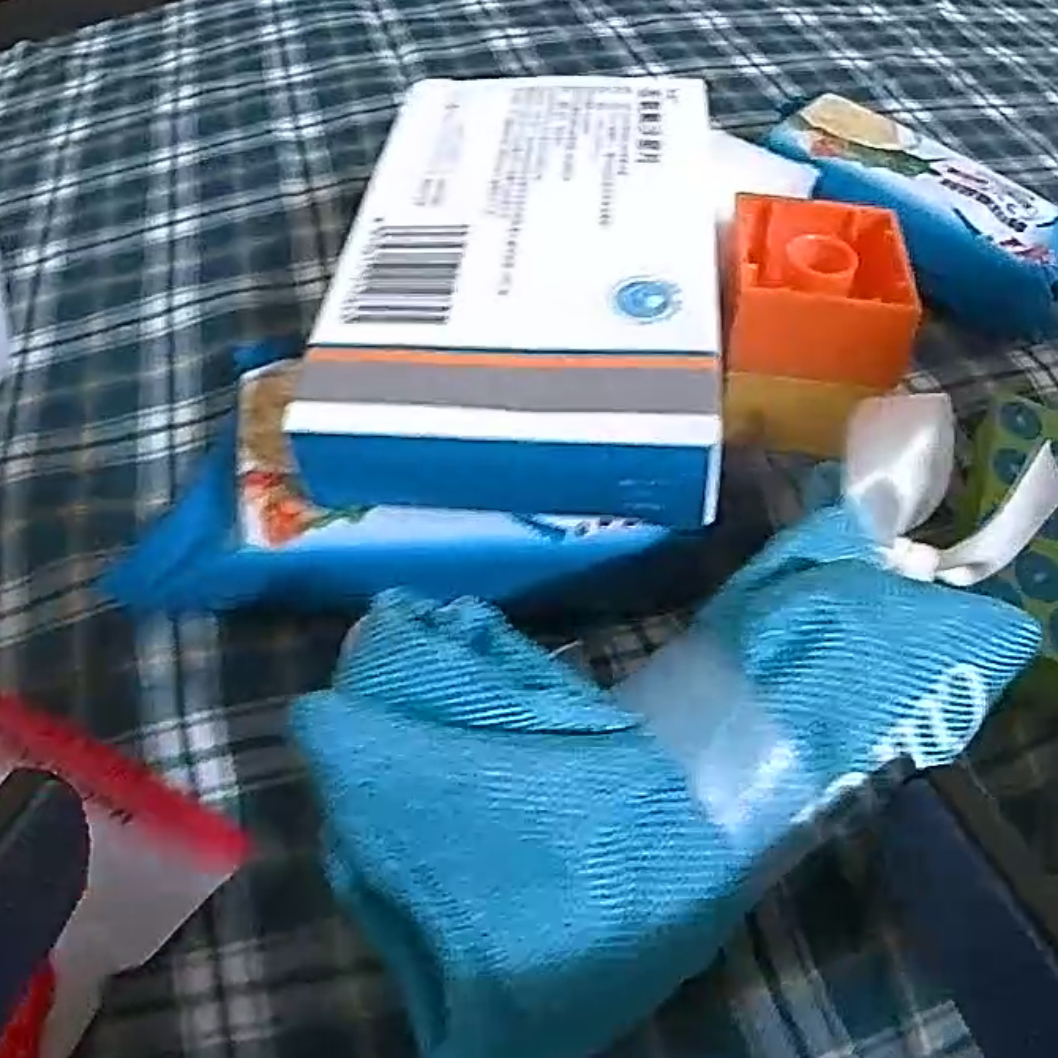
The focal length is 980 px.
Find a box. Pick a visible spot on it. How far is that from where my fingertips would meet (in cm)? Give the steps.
Where the fingertips would meet: pixel (492, 748), depth ≈ 13.1 cm
Box: pixel (517, 341), depth ≈ 14.6 cm
Ahead = object depth - fingertip depth = 14.6 - 13.1 = 1.5 cm
Right of the fingertips ≈ 0.4 cm
Down from the fingertips ≈ -5.8 cm
Straight-line distance = √(ahead² + right² + down²) = √(1.5² + 0.4² + (-5.8)²) = 6.0 cm
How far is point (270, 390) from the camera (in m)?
0.169
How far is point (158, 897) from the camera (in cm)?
12.7
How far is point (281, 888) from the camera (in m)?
0.134
